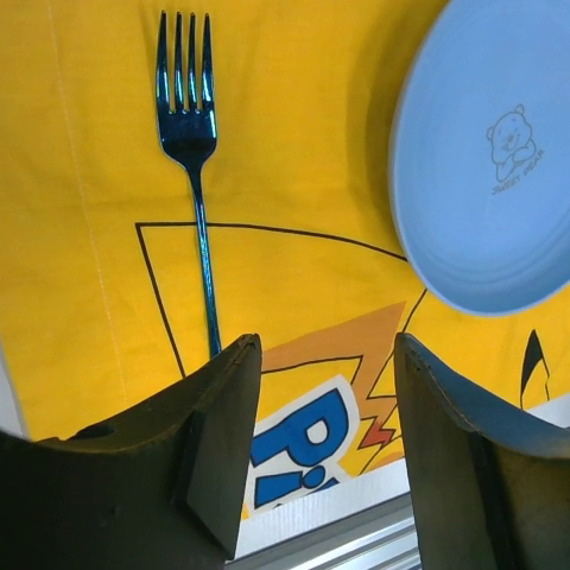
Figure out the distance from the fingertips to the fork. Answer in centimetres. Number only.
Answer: 11.2
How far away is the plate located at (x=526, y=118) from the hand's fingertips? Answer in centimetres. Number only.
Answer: 20.7
